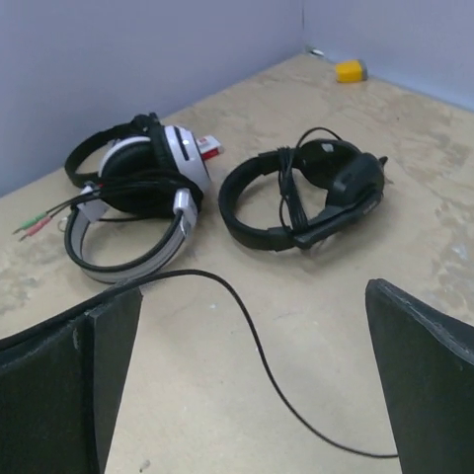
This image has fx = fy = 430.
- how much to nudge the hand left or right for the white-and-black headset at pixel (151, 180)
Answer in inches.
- Looks like 4.7 in to the left.
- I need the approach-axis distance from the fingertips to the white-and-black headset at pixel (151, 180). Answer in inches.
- Something like 11.3 in.
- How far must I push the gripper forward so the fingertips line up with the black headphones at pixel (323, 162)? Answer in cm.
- Around 32.1 cm forward.
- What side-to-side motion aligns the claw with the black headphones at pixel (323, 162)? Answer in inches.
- About 3.2 in to the right, I think.
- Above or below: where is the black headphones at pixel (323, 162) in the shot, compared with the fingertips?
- In the shot, the black headphones at pixel (323, 162) is above the fingertips.
